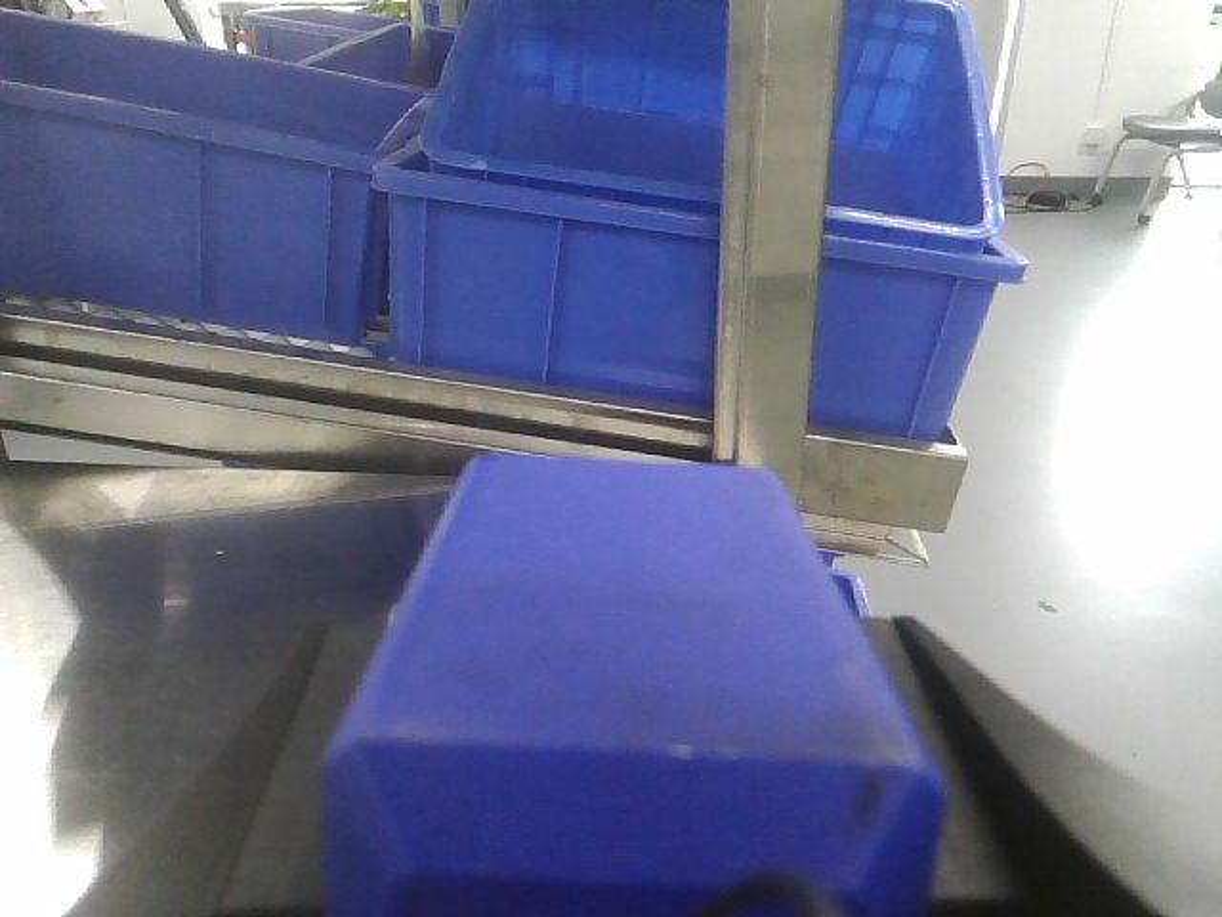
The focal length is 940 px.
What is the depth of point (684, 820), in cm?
6.9
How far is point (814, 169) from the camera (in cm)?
58.0
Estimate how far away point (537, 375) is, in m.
0.74
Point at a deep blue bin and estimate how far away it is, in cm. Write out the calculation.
Pixel: (625, 705)
Edge pixels: (359, 686), (890, 686)
Size in pixels = 890 - 359 = 531 px
Real size ≈ 4.2 cm
Depth = focal length × real size / size in pixels = 940 × 4.2 / 531 = 7.4 cm
